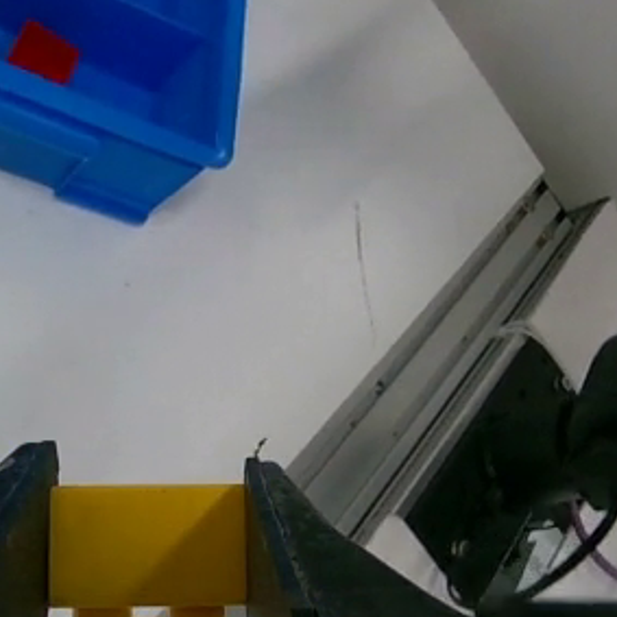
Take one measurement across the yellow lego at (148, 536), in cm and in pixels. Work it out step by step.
Real span ≈ 1.9 cm
Edges: (148, 487), (150, 607)
Span in the image = √((150 − 148)² + (607 − 487)²) = 120 px
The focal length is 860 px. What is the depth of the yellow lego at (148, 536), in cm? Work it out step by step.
Depth = focal length × real span / span in the image = 860 × 1.9 / 120 = 13.6 cm
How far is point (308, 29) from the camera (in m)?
0.587
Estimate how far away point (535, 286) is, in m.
0.663
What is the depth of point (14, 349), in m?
0.415
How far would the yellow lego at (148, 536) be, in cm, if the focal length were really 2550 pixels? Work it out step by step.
Depth = focal length × real span / span in the image = 2550 × 1.9 / 120 = 40.4 cm
